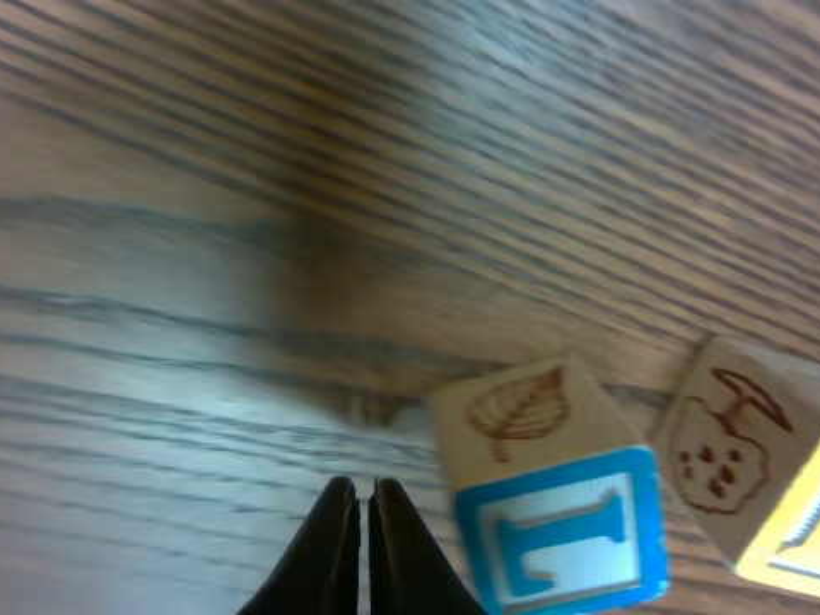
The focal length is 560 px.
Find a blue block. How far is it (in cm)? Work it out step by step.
Pixel: (561, 523)
Edges: (472, 565), (662, 517)
Apparent size = √((662 − 472)² + (565 − 517)²) = 196 px
True size ≈ 2.9 cm
Depth = focal length × true size / apparent size = 560 × 2.9 / 196 = 8.3 cm
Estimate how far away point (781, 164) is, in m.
0.093
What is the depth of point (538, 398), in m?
0.096
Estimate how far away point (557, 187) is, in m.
0.094
